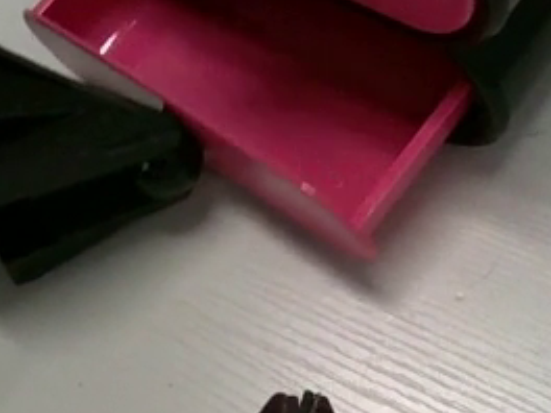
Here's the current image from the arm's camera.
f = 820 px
The depth of point (545,328) is 277 millimetres.
From the viewpoint of this photo, point (124,7) is 372 millimetres away.
Between point (59,280) and point (418,318), the one that comes first in depth is point (418,318).
Along the camera's viewing axis, point (134,220) is 333 millimetres out.
The camera is separated from point (508,86) by 281 millimetres.
The depth of point (322,144) is 324 millimetres.
